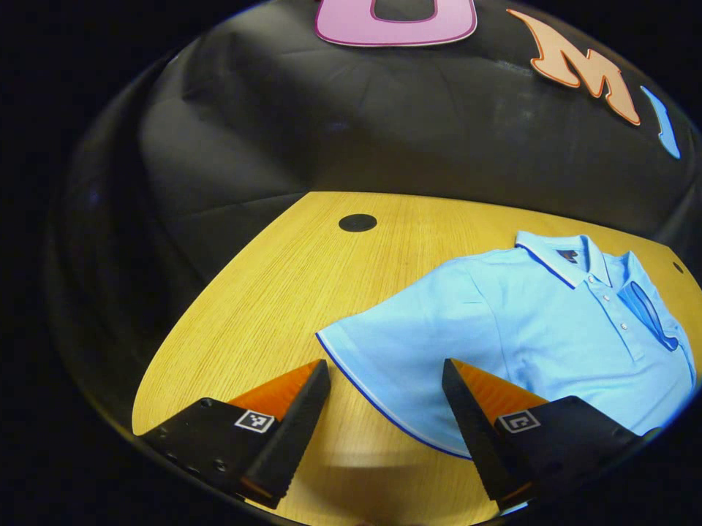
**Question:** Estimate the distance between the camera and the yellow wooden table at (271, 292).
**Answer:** ~8.3 inches.

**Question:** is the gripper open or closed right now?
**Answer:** Open

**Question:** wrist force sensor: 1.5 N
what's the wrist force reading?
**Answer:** 1.5 N

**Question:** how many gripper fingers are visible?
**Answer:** There are two gripper fingers visible.

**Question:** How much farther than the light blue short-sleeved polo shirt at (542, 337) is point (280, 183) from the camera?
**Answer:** ~11.0 inches.

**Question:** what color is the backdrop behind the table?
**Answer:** The backdrop is black.

